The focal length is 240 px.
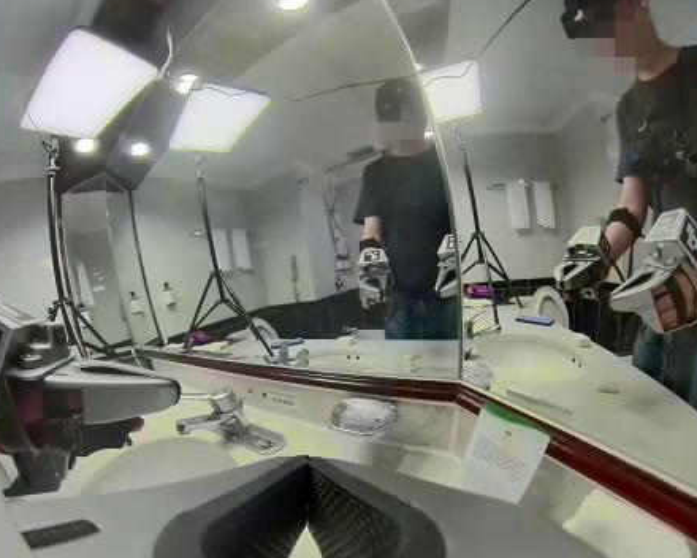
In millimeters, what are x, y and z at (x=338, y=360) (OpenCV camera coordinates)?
(-35, 305, 860)

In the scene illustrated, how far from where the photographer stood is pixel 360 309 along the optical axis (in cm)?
285.7

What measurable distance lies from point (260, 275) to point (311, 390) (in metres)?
2.00

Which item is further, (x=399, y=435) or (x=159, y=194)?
(x=159, y=194)

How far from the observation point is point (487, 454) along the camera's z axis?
217mm

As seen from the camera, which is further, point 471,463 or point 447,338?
point 447,338

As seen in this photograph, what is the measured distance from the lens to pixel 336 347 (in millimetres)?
1008

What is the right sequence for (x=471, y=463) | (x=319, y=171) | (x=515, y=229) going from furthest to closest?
1. (x=319, y=171)
2. (x=515, y=229)
3. (x=471, y=463)

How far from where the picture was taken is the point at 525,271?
1814mm

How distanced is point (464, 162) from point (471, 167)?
0.84 metres

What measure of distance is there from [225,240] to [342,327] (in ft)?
4.79

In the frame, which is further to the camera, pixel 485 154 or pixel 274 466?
pixel 485 154

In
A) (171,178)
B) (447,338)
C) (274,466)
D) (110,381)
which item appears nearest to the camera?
(274,466)

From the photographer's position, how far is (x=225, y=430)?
40.0 centimetres

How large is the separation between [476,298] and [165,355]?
1851 mm

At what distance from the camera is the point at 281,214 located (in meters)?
2.20

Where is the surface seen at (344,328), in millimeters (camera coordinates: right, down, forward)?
(-37, 535, 2543)

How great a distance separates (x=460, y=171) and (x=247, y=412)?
2.17m

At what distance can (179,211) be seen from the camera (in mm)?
1594

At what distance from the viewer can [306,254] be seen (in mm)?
2143

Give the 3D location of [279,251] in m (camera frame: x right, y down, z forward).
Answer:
(-0.643, -0.277, 2.225)

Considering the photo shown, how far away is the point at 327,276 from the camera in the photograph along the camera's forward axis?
2.37 metres

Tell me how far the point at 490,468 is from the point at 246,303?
2.16m
